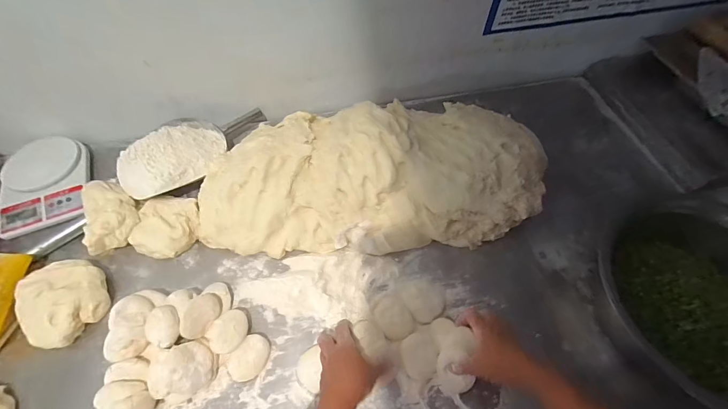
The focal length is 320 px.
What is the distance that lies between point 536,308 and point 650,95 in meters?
0.62

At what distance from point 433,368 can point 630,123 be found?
745 millimetres

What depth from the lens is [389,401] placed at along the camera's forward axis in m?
0.48

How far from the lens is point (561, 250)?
24.07 inches

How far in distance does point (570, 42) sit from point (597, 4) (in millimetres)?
86

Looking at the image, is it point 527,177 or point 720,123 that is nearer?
point 527,177

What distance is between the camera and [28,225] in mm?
606

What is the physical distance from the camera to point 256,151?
581 millimetres

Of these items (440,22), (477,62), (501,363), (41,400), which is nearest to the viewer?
(501,363)

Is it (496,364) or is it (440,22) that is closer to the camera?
(496,364)

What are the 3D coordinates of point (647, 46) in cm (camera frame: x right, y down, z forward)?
(68.3, -38.1, 77.2)

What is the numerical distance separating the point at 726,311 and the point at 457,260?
15.11 inches

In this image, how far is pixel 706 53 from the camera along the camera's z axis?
26.96 inches

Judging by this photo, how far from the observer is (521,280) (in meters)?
0.58

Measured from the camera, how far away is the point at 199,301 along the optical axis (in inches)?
19.77

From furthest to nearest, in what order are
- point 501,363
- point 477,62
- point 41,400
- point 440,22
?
point 477,62
point 440,22
point 41,400
point 501,363

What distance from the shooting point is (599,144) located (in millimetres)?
737

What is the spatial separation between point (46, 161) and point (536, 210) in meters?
0.97

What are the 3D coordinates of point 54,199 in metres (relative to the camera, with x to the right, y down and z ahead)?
(-0.597, -0.010, 0.617)

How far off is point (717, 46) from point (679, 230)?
41.8cm

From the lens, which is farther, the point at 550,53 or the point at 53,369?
the point at 550,53

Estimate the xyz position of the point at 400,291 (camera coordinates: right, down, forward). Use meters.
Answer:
(0.063, 0.152, 0.558)

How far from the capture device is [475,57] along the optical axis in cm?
75.5
